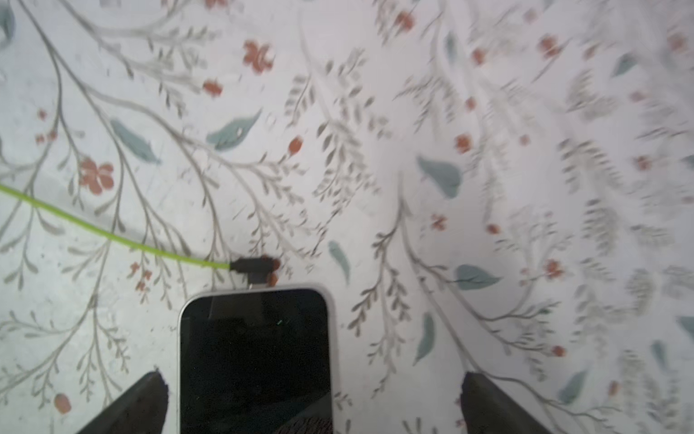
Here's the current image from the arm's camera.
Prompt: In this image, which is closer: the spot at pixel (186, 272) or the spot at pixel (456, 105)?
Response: The spot at pixel (186, 272)

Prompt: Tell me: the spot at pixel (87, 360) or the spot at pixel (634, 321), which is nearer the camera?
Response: The spot at pixel (87, 360)

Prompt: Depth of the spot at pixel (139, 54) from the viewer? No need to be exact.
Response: About 5 inches

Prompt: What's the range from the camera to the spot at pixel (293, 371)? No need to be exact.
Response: About 6 inches

